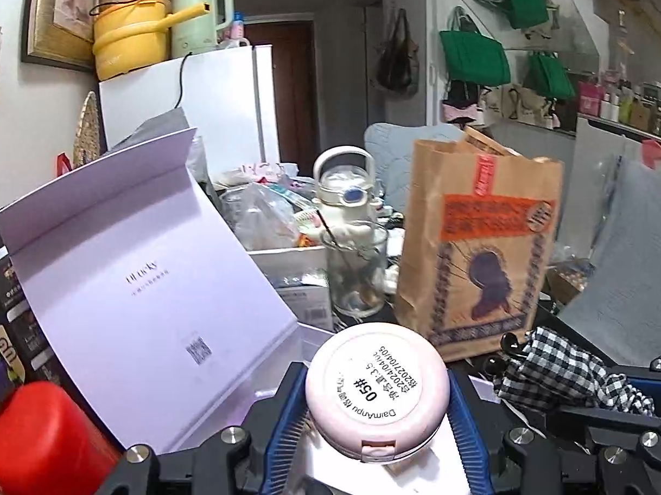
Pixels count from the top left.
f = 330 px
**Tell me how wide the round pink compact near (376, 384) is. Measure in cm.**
4.7 centimetres

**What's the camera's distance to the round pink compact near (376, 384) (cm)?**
10.4 centimetres

